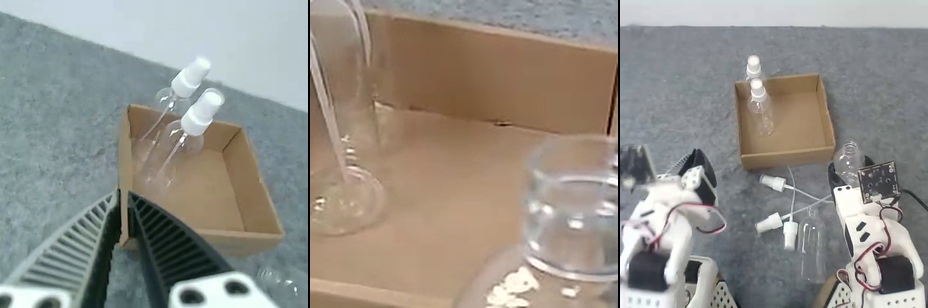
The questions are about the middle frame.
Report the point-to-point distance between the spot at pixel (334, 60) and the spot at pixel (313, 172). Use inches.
around 2.2 inches

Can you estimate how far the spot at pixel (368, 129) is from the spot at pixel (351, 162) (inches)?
around 0.6 inches

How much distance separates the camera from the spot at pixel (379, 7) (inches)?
around 11.9 inches

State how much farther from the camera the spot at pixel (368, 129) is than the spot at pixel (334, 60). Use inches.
around 1.8 inches

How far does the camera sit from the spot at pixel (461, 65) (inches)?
around 13.4 inches

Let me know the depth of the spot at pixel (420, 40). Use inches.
around 13.3 inches

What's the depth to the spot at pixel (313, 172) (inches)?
around 11.6 inches

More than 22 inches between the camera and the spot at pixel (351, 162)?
no

